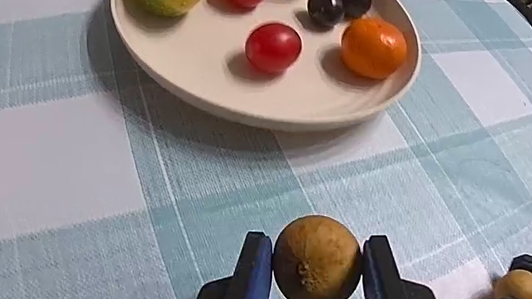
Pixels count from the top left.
Q: Do you know how wide the tomato near x=271, y=48 is?
A: 3.1 cm
Q: Checking: how far is the cream plate from my camera right now?
A: 23.9 cm
Q: How far is the tomato near x=271, y=48 from me, looking through this camera?
A: 23.0 cm
